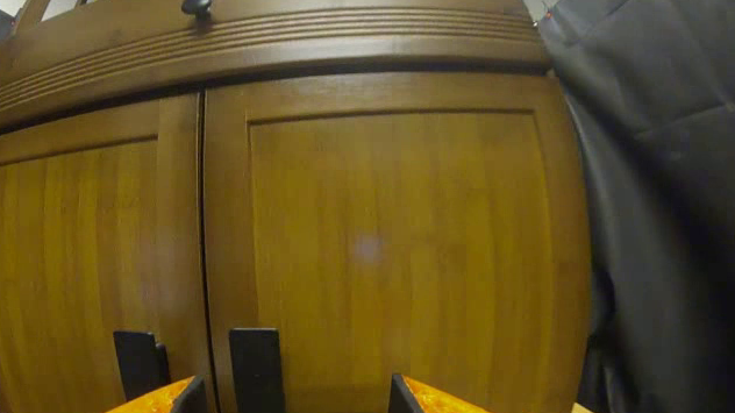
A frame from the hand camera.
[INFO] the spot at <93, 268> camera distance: 21.2 cm.
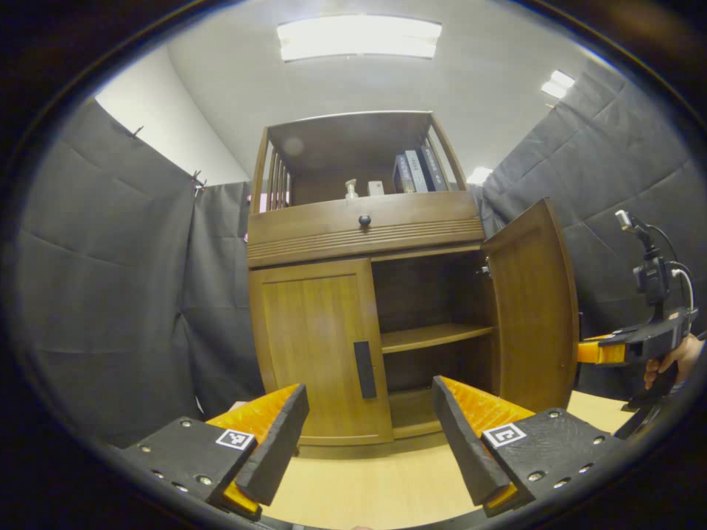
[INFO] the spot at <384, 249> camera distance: 50.4 cm.
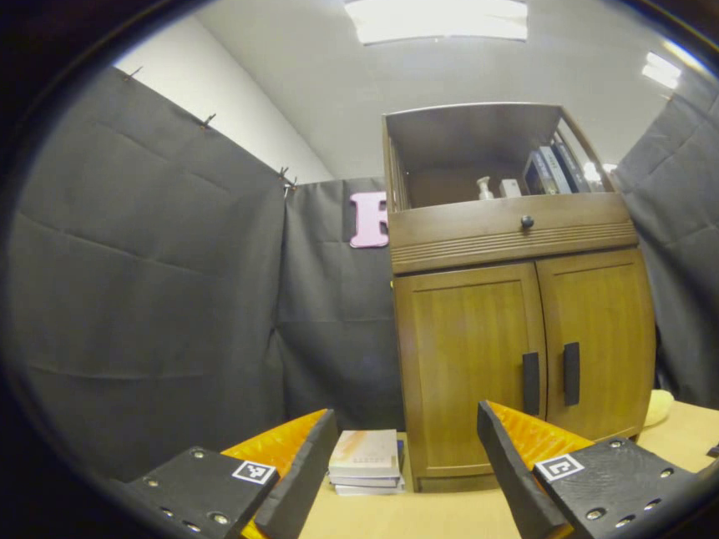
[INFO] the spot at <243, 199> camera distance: 109.1 cm.
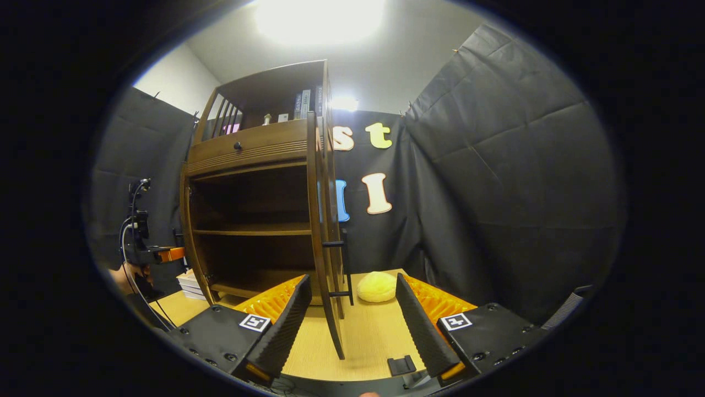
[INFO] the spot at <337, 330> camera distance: 23.9 cm.
